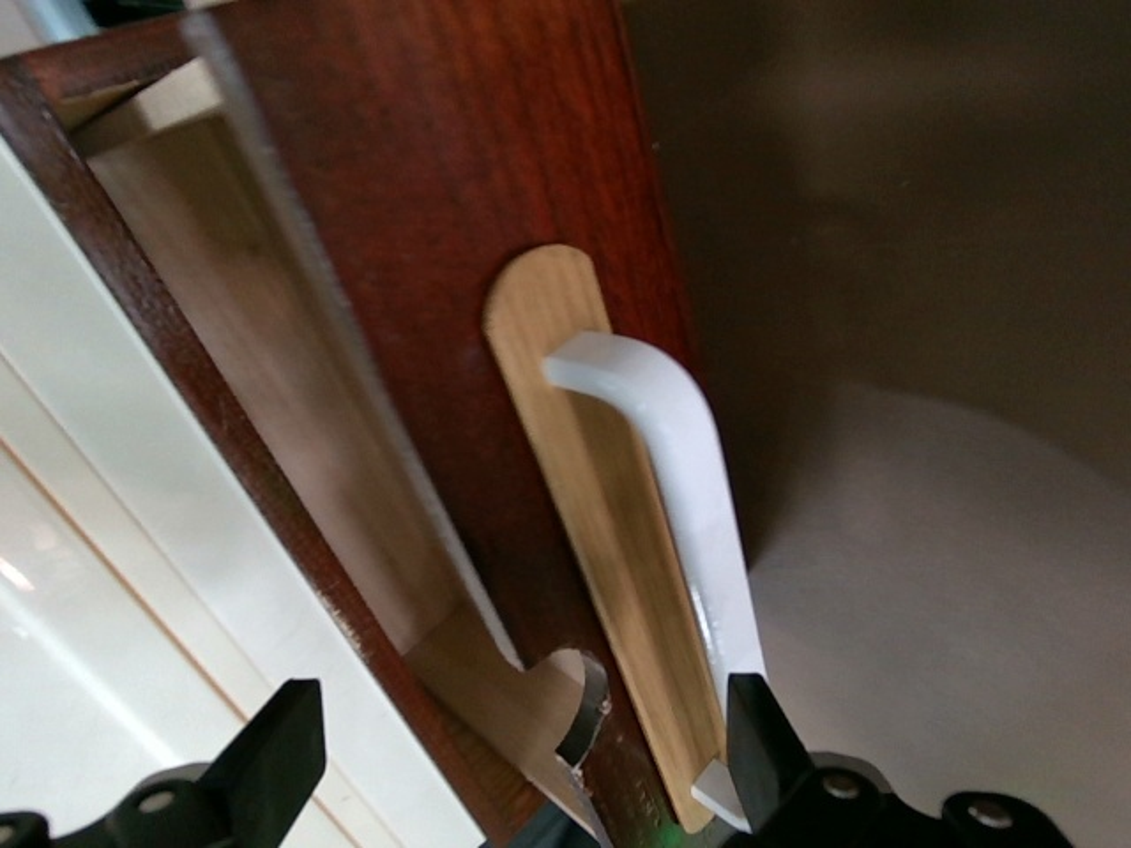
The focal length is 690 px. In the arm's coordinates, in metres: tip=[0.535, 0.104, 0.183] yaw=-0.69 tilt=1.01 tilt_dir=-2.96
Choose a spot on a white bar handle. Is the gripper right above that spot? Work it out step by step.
White bar handle: at (681, 477)
Going straight down, the gripper lands at: (534, 640)
Gap right in the image ≈ 0.013 m
Gap up in the image ≈ 0.050 m
Image right, in the arm's axes = (cos(yaw), sin(yaw)) = (cos(-0.69), sin(-0.69)) = (0.771, -0.637)
Image up, in the arm's axes = (-sin(yaw), cos(yaw)) = (0.637, 0.771)
Move = gap right * image right + gap up * image up = 0.013 * (0.771, -0.637) + 0.050 * (0.637, 0.771) = (0.042, 0.030) m
New position = tip + move = (0.535, 0.104) + (0.042, 0.030) = (0.577, 0.134) m
Distance to move = sqrt(0.042^2 + 0.030^2) = 0.052 m
Lined up (within 0.02 m)? 0.052 >= 0.02, so no
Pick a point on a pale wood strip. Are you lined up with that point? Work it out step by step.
Pale wood strip: at (592, 513)
Going straight down, the gripper lands at: (534, 640)
Gap right in the image ≈ -0.005 m (measured in the arm's xy plane; from this camera angle, the point appears right of the landing spot)
Gap up in the image ≈ 0.026 m
Image right, in the arm's axes = (cos(yaw), sin(yaw)) = (cos(-0.69), sin(-0.69)) = (0.771, -0.637)
Image up, in the arm's axes = (-sin(yaw), cos(yaw)) = (0.637, 0.771)
Move = gap right * image right + gap up * image up = -0.005 * (0.771, -0.637) + 0.026 * (0.637, 0.771) = (0.013, 0.023) m
New position = tip + move = (0.535, 0.104) + (0.013, 0.023) = (0.548, 0.127) m
Distance to move = sqrt(0.013^2 + 0.023^2) = 0.026 m
Lined up (within 0.02 m)? 0.026 >= 0.02, so no
